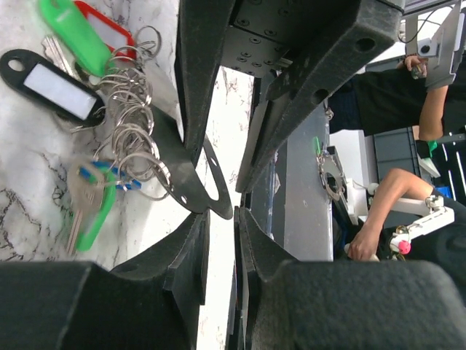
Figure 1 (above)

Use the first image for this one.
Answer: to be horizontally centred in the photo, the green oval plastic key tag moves right.
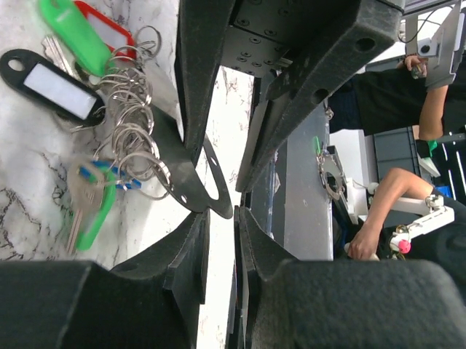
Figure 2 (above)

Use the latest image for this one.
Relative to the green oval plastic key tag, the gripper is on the right.
